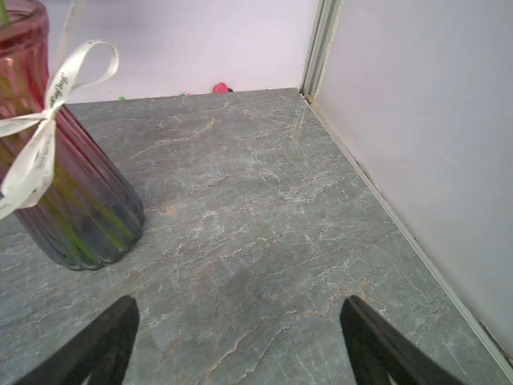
**What forward distance along the approach axis separates the fingertips from the cream ribbon? Give it in centimetres. Tell me briefly.**
6.5 cm along the approach axis.

**State the lateral offset of the cream ribbon with respect to the gripper tips. Give it in centimetres. Tell me briefly.**
Roughly 13.7 cm left.

**According to the camera on the gripper, do we move up or down to point at the cream ribbon? Tell me briefly.**
Up.

